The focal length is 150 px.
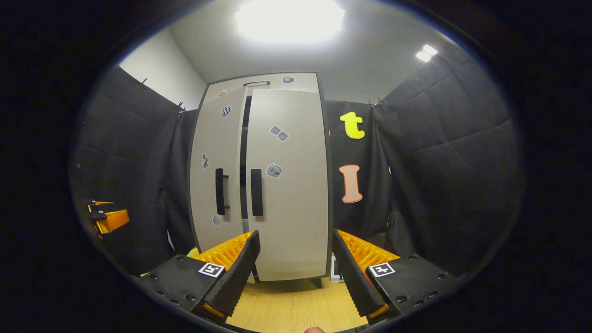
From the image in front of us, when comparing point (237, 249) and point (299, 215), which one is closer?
point (237, 249)

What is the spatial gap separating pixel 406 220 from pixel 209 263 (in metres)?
1.15

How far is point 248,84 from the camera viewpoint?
1.664 feet

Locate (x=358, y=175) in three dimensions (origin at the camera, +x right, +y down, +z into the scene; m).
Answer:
(0.482, 0.050, 1.085)

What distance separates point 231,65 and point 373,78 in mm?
1697

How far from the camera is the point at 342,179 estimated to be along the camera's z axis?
42.49 inches

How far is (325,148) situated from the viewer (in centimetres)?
49.2

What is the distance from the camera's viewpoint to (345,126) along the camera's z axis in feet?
3.80

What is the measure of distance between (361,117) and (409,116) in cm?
51.8

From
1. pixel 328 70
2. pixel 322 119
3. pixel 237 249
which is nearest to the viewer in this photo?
pixel 237 249

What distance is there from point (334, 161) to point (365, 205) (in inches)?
18.45

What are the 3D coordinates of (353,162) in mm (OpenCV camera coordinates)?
(446, -70, 1105)

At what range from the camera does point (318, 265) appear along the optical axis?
44.0 cm

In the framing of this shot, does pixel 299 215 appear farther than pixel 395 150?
No

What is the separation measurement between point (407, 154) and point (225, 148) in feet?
3.35

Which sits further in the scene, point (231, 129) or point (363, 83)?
point (363, 83)

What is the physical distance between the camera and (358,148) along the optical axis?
3.697 ft

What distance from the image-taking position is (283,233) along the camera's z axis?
436 millimetres

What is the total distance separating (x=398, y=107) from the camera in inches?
31.34

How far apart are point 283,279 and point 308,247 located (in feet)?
0.63

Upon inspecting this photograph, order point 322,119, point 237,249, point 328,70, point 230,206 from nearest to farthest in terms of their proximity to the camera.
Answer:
point 237,249 < point 230,206 < point 322,119 < point 328,70

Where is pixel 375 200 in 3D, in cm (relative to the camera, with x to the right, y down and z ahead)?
(61.6, 26.7, 101.7)

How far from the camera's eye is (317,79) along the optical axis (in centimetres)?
52.8
